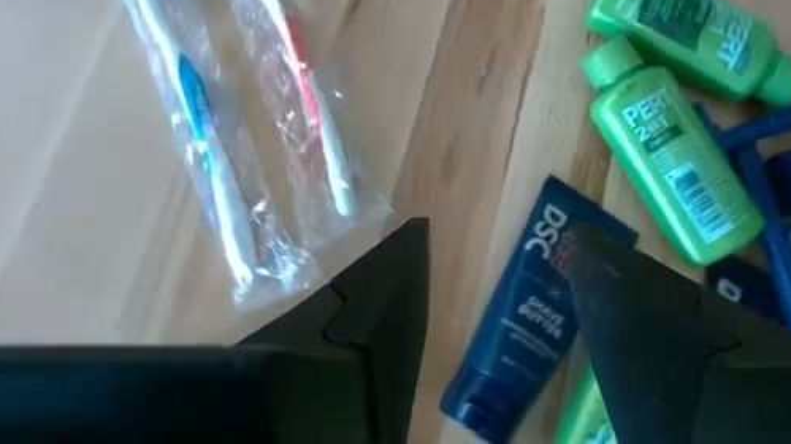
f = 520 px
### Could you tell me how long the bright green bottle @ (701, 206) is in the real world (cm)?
9.6

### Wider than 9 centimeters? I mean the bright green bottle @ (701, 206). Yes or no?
no

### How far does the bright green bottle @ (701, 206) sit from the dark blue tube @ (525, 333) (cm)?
8.4

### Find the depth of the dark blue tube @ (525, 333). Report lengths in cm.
18.5

